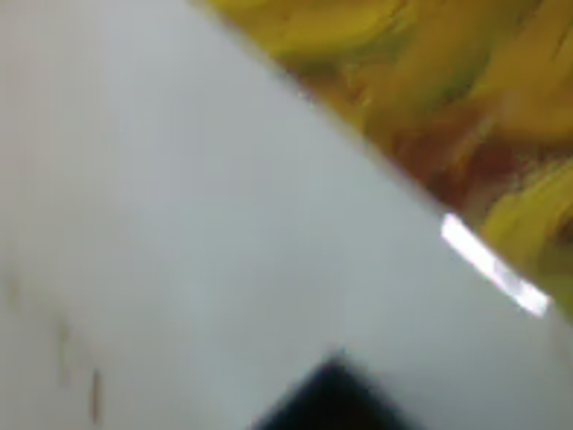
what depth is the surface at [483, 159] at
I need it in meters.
0.306
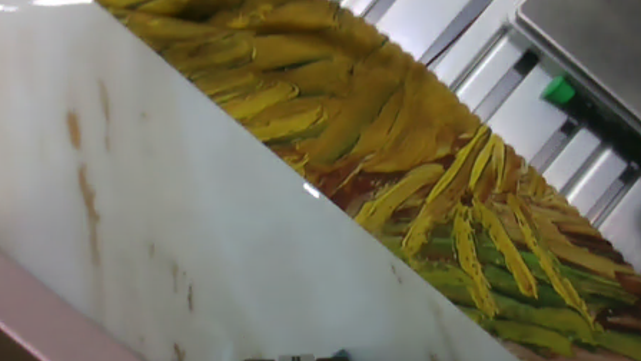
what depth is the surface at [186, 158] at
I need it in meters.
0.339
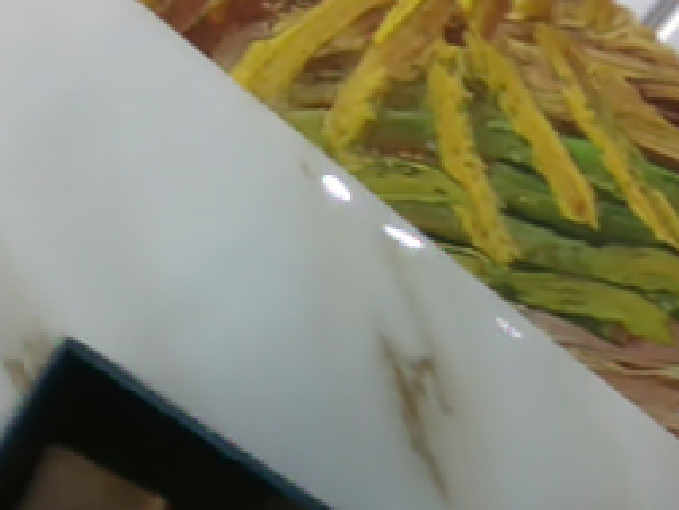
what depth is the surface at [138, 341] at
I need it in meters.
0.313
